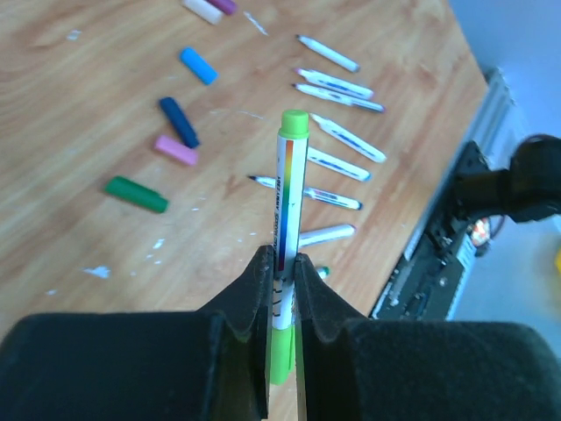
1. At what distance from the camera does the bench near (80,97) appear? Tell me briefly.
227 mm or so.
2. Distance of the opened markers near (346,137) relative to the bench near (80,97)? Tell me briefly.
Around 243 mm, point to point.
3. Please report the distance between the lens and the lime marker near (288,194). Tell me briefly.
Estimated at 122 mm.
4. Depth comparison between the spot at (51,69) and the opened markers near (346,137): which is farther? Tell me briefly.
The opened markers near (346,137), I'd say.
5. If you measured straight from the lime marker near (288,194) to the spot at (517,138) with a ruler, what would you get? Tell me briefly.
Looks like 711 mm.
